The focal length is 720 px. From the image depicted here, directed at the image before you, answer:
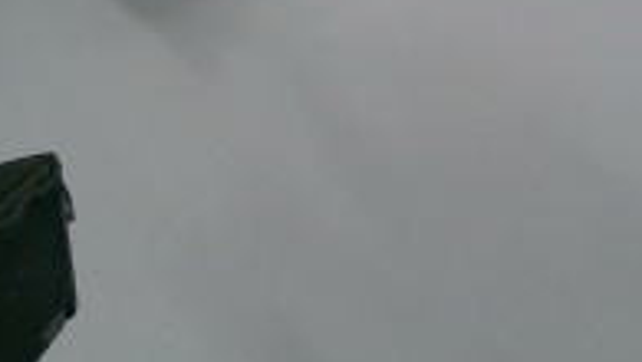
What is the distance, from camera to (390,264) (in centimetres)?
20.6

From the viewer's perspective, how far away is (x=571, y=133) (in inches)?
9.12

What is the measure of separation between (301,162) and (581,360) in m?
0.099

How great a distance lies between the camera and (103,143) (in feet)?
0.754

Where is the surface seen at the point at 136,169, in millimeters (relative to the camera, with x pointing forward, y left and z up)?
(225, 57, 4)

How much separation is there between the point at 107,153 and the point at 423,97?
4.11 inches

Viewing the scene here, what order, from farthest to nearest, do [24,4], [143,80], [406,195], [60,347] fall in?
[24,4] → [143,80] → [406,195] → [60,347]

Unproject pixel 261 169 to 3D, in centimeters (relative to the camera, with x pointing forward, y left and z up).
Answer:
(22.4, 1.8, 0.4)

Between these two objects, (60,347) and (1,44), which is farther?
(1,44)

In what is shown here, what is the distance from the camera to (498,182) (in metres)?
0.221

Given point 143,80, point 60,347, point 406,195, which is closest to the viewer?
point 60,347

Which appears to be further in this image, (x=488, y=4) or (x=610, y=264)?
(x=488, y=4)

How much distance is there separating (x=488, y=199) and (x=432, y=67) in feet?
0.181

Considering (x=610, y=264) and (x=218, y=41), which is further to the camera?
(x=218, y=41)

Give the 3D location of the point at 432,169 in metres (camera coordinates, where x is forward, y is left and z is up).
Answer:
(0.224, -0.035, 0.004)

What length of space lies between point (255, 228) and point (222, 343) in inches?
1.40

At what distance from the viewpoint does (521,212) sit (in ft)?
0.707

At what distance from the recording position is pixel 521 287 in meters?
0.203

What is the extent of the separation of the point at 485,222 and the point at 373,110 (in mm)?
53

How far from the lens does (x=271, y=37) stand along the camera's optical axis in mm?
254

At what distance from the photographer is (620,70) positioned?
0.247 metres

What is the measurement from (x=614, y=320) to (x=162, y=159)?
14.2 cm

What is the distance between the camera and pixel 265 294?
0.202 metres
